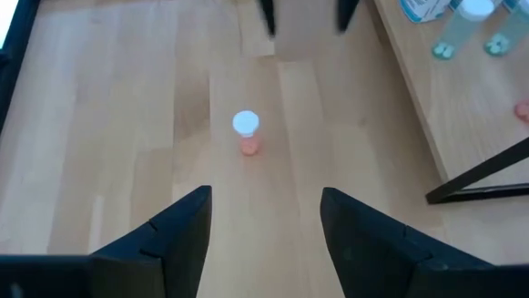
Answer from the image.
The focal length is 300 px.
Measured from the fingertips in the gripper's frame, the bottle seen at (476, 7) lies 0.205 m right, 0.087 m up and 0.200 m forward.
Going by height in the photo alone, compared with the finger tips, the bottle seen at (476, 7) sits higher.
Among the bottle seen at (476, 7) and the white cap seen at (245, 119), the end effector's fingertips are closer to the white cap.
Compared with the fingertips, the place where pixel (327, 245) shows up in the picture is lower.
